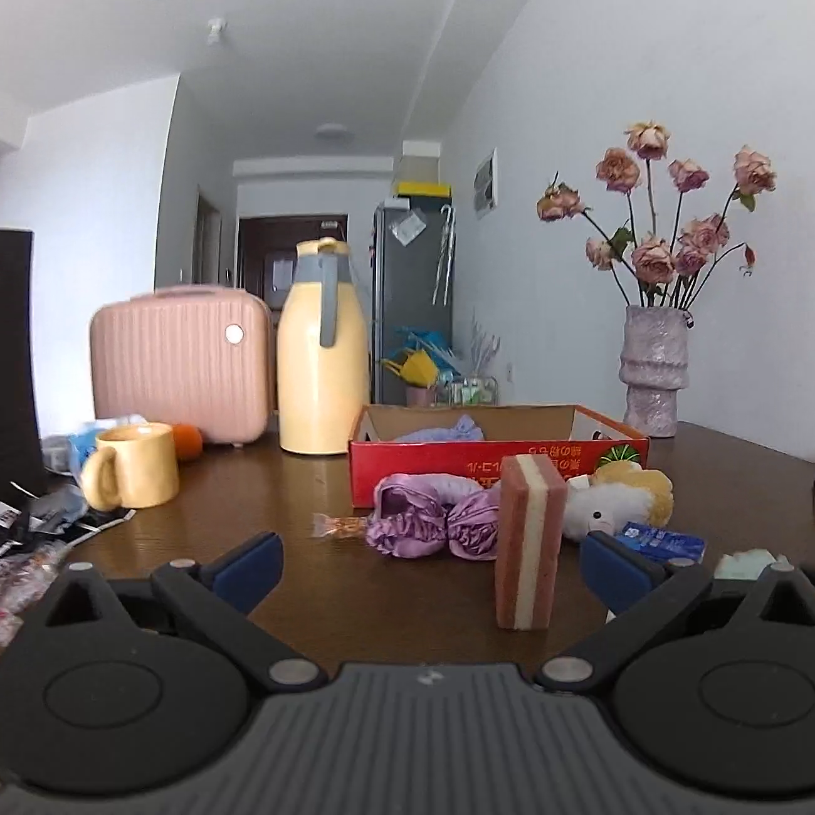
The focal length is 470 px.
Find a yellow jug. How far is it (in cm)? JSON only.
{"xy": [322, 352], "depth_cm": 62.6}
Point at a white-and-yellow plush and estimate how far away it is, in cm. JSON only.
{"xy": [610, 501], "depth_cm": 37.5}
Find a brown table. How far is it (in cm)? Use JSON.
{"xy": [310, 627], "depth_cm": 26.8}
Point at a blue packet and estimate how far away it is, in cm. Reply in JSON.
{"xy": [662, 541], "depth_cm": 32.9}
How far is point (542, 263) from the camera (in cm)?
176.1
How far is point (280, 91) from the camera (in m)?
2.616
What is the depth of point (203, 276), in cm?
366.6
